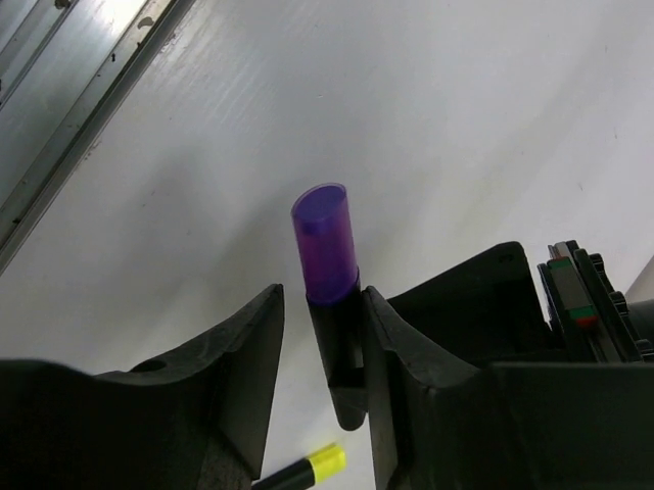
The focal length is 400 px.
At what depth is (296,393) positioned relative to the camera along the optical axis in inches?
12.30

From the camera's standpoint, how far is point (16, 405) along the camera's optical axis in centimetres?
3.3

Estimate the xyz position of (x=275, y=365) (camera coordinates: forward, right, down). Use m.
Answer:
(0.138, -0.021, 0.043)

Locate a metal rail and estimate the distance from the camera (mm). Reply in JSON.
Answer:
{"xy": [61, 112], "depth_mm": 168}

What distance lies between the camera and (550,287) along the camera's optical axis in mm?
136

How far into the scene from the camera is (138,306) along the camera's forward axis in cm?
21.8

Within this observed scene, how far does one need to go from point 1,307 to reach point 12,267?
2.1 centimetres

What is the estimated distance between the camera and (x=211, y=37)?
0.18 m

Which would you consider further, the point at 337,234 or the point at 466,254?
the point at 466,254

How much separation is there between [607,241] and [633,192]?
67mm

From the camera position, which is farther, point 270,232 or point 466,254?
point 466,254

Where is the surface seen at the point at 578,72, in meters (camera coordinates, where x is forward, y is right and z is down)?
(0.339, 0.208, -0.145)

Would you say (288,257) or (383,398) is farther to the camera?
(288,257)

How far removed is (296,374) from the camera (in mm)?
304

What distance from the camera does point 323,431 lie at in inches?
13.78

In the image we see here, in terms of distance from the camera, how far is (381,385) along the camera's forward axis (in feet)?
0.28

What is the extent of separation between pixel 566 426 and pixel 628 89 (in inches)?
19.00

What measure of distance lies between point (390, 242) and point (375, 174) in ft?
0.19
